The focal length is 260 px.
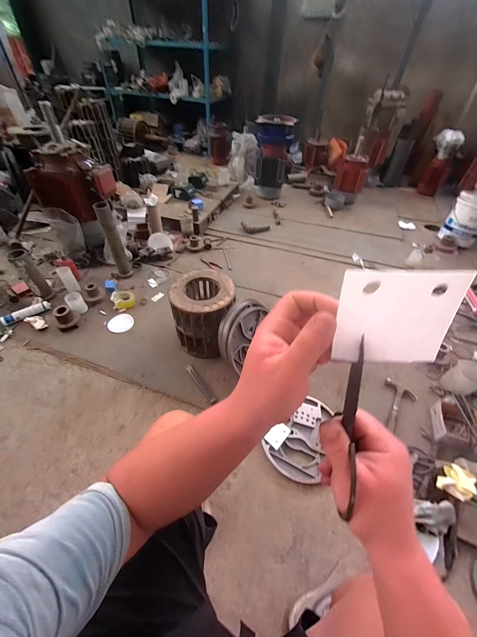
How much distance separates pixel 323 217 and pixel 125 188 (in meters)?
1.88

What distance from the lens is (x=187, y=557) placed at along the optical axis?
1.424 feet

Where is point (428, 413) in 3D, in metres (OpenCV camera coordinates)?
(0.852, 0.425, 1.160)

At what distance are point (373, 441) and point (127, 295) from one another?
152.9 cm

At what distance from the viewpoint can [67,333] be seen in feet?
4.52

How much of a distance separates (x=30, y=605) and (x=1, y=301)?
1745 millimetres

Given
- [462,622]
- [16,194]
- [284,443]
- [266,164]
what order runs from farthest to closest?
[266,164], [16,194], [284,443], [462,622]

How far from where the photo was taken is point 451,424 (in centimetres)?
111.8

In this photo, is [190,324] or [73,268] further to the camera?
[73,268]

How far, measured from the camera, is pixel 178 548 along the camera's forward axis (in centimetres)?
42.6

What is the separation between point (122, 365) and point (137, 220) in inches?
54.50

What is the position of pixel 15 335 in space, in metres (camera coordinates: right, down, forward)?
(-1.163, 0.091, 1.351)

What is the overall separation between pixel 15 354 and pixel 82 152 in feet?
4.09

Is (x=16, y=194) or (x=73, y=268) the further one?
(x=16, y=194)

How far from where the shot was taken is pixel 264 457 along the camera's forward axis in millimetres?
983

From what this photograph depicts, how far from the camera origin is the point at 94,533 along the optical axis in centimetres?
26.7

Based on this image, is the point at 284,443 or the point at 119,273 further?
the point at 119,273

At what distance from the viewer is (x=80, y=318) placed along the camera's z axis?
1405mm

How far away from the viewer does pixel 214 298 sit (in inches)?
43.97

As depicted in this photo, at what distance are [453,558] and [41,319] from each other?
2001 millimetres

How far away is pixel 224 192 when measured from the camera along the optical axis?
2488 mm

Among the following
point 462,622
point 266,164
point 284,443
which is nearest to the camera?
point 462,622

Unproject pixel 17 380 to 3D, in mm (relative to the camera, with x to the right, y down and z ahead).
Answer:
(-1001, 282, 1176)
